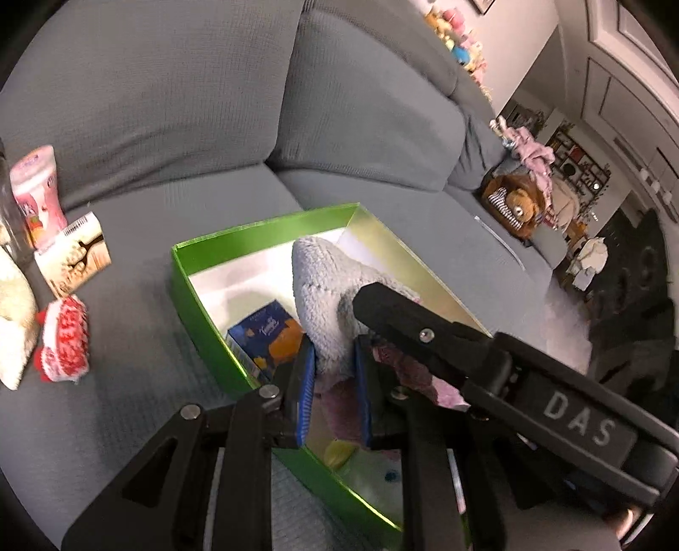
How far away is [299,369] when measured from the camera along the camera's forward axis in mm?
90

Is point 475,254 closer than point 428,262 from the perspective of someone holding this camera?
No

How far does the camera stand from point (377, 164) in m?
0.540

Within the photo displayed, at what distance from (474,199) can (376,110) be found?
2.430 feet

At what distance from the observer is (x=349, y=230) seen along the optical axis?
0.943ft

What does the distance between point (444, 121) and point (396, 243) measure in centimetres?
59.1

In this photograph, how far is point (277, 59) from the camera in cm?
27.4

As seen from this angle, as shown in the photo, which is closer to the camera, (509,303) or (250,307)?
(250,307)

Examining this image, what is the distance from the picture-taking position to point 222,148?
0.312 meters

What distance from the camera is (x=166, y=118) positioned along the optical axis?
8.54 inches

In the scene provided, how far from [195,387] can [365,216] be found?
0.226 metres

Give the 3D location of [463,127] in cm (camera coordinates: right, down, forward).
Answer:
(42.9, -51.7, 71.9)

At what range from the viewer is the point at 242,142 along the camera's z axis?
1.084ft

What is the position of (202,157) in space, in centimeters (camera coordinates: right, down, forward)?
(-18.8, -16.5, 29.6)

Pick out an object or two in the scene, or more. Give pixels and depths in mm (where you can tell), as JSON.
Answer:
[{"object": "red-and-white pack", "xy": [64, 343]}, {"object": "cream cloth", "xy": [13, 314]}, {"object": "beige carton", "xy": [77, 254]}, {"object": "ribbed grey sofa", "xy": [382, 110], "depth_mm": 448}, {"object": "pink cup", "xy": [38, 195]}, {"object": "blue-and-orange carton", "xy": [267, 335], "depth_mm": 175}]

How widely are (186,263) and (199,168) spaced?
0.758 ft

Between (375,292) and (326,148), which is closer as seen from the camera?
(375,292)

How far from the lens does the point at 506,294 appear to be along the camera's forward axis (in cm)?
47.2
